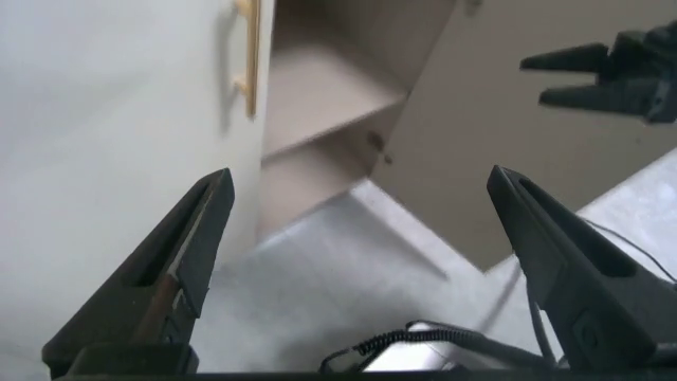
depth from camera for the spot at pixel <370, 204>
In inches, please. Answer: approximately 39.8 in
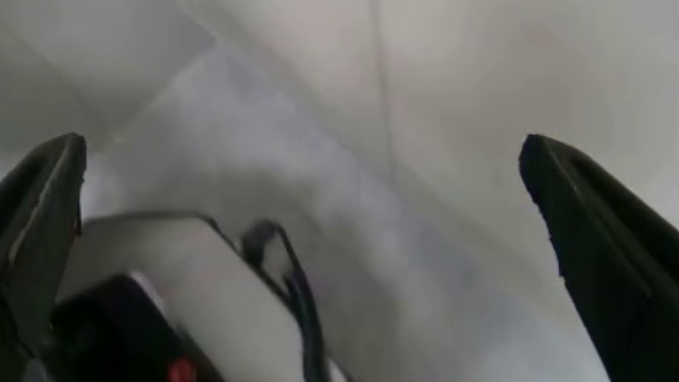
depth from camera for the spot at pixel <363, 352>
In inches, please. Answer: approximately 29.6 in
